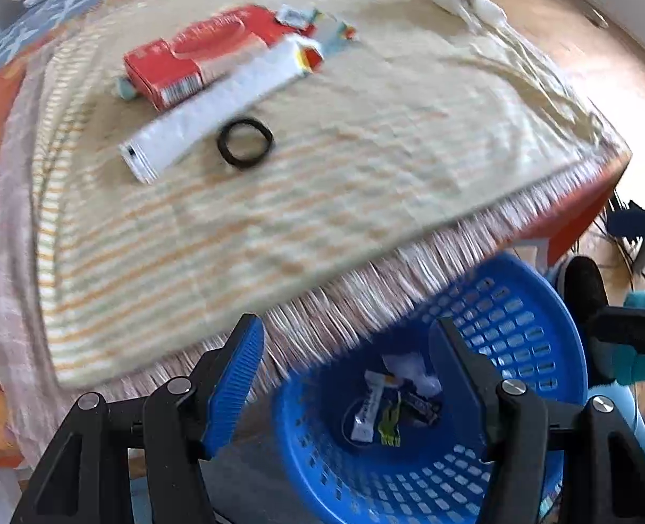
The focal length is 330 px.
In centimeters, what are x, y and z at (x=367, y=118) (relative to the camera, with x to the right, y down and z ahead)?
(3.0, -9.9, 21.1)

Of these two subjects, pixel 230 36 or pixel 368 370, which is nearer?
pixel 230 36

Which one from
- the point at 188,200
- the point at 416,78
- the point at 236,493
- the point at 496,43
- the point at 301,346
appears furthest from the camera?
the point at 236,493

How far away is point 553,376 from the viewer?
23.0 cm

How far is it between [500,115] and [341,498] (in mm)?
338

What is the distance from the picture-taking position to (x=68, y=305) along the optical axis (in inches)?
6.07

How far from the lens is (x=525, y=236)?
0.662 ft

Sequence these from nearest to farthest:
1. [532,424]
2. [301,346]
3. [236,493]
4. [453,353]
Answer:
[532,424], [453,353], [301,346], [236,493]

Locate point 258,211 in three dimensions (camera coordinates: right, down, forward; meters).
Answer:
(-0.037, -0.028, 0.182)

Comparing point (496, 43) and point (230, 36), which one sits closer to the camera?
point (230, 36)

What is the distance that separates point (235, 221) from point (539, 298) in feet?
0.809

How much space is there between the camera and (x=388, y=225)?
18.2 centimetres

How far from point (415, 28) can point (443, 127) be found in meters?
0.159

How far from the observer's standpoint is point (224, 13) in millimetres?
227

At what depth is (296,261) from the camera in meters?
0.172

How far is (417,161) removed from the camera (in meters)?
0.201

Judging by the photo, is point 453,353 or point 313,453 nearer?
point 453,353

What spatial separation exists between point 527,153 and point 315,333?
211 millimetres

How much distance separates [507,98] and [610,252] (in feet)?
1.872

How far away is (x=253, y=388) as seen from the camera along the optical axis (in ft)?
0.521

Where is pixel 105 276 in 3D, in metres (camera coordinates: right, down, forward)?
(-0.129, 0.011, 0.163)

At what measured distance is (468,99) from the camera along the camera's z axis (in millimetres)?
230

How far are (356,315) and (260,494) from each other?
38.2 cm
